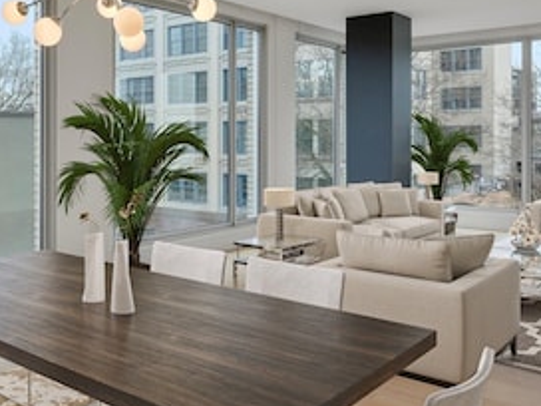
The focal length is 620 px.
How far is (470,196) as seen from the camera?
9216 millimetres

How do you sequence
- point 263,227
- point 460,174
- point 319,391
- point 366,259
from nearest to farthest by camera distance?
point 319,391
point 366,259
point 263,227
point 460,174

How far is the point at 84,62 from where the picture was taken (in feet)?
16.5

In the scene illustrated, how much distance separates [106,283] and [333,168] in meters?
6.65

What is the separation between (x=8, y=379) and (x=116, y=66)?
3.07 m

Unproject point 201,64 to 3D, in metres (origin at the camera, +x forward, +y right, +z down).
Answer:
(6.67, -0.77, -1.53)

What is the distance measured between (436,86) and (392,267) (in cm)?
646

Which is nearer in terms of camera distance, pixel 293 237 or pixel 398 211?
pixel 293 237

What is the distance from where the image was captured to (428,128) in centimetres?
880

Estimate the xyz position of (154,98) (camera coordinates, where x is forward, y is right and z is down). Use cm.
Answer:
(615, -120, -107)

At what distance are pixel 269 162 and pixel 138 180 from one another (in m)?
3.52

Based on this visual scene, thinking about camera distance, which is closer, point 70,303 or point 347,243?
point 70,303

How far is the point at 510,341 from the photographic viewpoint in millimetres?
3877

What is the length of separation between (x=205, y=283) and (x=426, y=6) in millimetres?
5468

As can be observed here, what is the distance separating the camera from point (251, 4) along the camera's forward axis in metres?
6.63

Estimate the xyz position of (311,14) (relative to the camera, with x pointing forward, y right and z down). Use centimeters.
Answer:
(731, 47, -226)

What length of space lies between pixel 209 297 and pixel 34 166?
314 cm

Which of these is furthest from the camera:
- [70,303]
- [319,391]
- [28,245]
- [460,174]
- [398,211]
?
[460,174]

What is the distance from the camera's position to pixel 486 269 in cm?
360

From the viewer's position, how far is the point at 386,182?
24.9ft

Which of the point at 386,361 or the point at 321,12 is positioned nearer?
the point at 386,361

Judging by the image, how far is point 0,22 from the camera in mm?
4511

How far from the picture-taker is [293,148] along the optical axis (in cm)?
788
